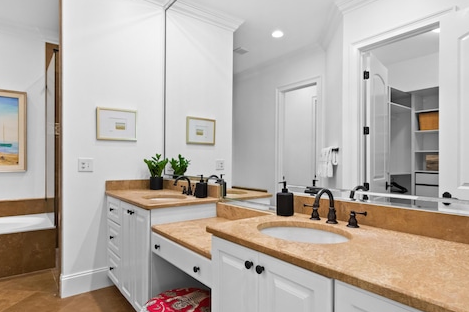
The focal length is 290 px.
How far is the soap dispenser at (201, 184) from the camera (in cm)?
217.6
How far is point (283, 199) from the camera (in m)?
1.47
